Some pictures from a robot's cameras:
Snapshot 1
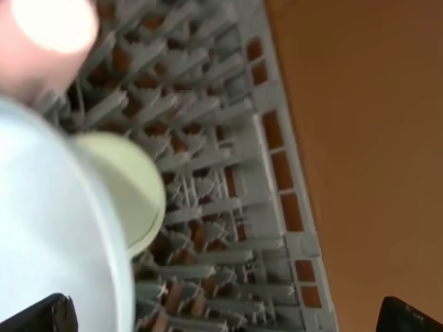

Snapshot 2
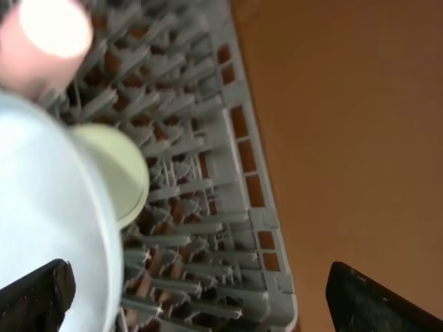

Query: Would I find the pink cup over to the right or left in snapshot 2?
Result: left
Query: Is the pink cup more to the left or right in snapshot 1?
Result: left
